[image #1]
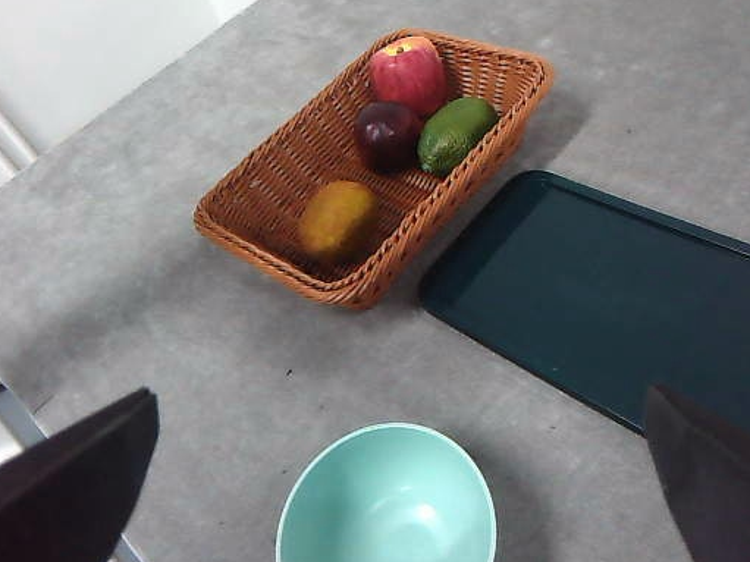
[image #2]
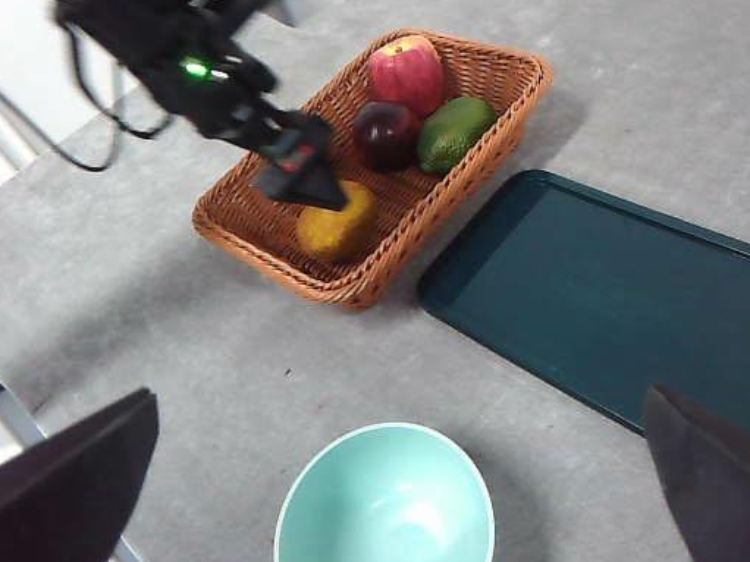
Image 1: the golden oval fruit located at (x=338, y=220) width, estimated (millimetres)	55
